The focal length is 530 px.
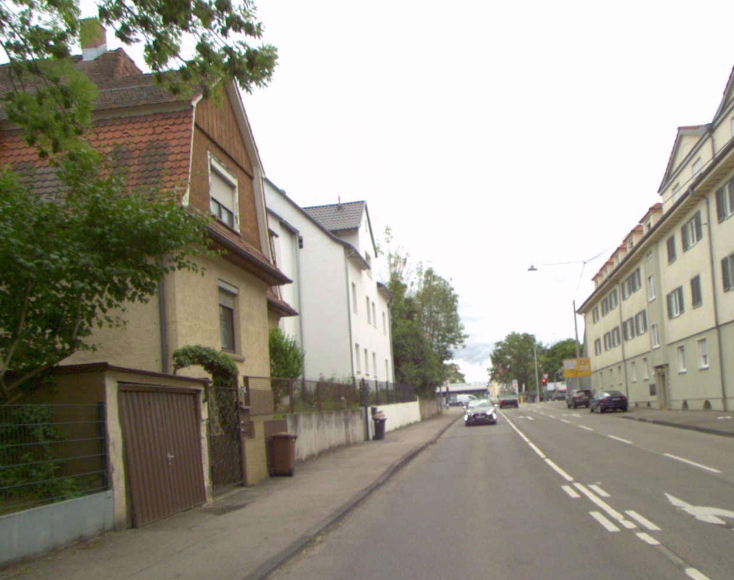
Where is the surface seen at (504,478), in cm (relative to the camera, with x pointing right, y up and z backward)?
(270, -362, -969)

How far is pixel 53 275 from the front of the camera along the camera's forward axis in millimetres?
6556

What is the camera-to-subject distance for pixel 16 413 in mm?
7062

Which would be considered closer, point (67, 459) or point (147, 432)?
point (67, 459)

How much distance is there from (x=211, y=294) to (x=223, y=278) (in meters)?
0.78

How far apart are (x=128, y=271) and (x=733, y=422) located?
61.8 ft

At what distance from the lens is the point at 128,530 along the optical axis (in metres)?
6.86

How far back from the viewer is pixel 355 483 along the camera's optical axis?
10271mm

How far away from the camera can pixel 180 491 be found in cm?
818

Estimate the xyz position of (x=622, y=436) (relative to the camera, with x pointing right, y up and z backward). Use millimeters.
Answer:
(8738, -4858, -16671)

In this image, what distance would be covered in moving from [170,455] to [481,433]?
16.0 metres

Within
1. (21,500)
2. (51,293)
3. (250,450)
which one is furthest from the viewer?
(250,450)

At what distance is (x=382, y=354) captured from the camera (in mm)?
31617

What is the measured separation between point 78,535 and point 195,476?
2.55 meters

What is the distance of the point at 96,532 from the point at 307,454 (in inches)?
289

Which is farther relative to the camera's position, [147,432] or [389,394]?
[389,394]

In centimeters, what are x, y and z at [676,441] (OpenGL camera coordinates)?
(910, -431, -1408)

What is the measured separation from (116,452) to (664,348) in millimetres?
28922

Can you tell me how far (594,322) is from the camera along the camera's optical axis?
47.4 m

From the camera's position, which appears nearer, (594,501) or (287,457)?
(594,501)

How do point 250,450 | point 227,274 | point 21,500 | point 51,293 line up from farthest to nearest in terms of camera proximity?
point 227,274
point 250,450
point 51,293
point 21,500

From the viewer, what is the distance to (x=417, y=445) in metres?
17.2

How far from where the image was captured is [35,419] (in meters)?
6.88
